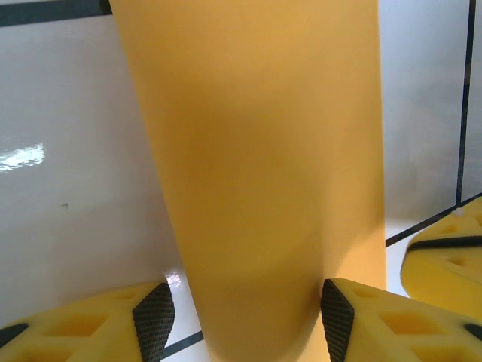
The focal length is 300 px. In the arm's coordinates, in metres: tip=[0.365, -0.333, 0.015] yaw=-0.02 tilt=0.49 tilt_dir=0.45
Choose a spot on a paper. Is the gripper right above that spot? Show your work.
Paper: at (256, 151)
Going straight down, the gripper lands at: (242, 290)
Offset right in the image ≈ 0.004 m
Offset up in the image ≈ 0.043 m
Image right, in the arm's axes = (cos(yaw), sin(yaw)) = (cos(-0.02), sin(-0.02)) = (1.000, -0.020)
Image up, in the arm's axes = (-sin(yaw), cos(yaw)) = (0.020, 1.000)
Move = offset right × image right + offset up × image up = 0.004 × (1.000, -0.020) + 0.043 × (0.020, 1.000) = (0.005, 0.043) m
New position = tip + move = (0.365, -0.333) + (0.005, 0.043) = (0.370, -0.290) m
Distance to move = √(0.005² + 0.043²) = 0.043 m
Lined up (within 0.02 m)? 0.043 ≥ 0.02, so no
